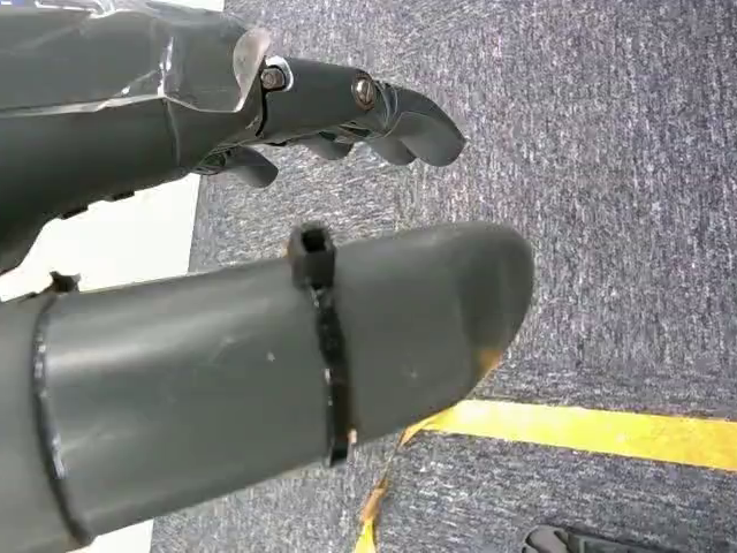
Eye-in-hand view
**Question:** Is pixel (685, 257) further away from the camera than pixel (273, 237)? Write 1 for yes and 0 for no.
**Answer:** 0

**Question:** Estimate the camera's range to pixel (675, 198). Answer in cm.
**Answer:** 50.9 centimeters.

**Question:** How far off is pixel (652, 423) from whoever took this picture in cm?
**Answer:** 48.6 centimeters.

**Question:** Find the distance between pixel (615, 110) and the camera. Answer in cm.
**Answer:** 56.0 centimeters.

